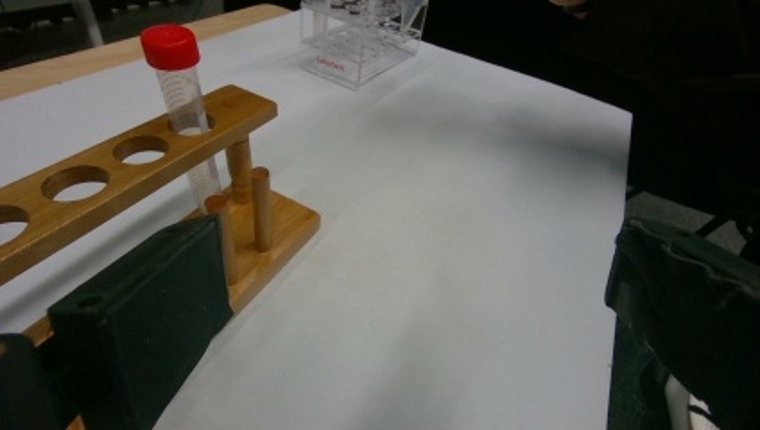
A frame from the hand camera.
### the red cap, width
Around 1.9 centimeters, I'd say.

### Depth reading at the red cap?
15.6 centimeters from the camera.

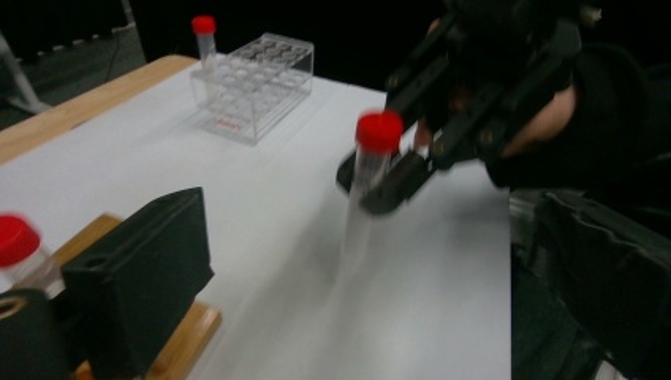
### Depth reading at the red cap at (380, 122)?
15.9 centimeters from the camera.

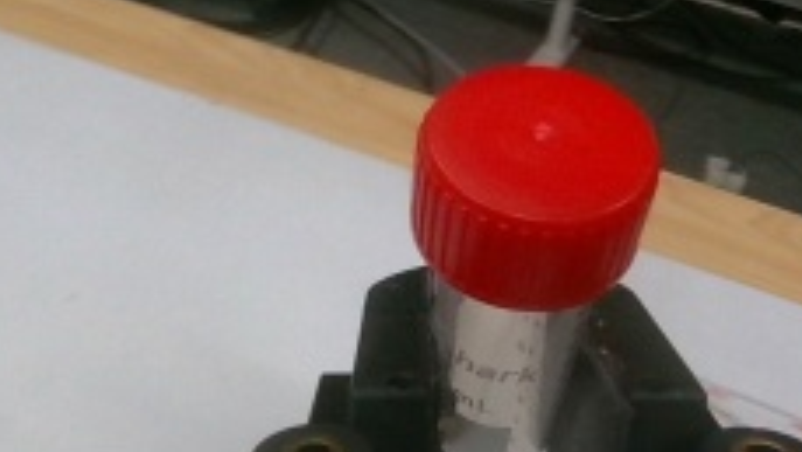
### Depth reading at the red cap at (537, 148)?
6.5 centimeters from the camera.

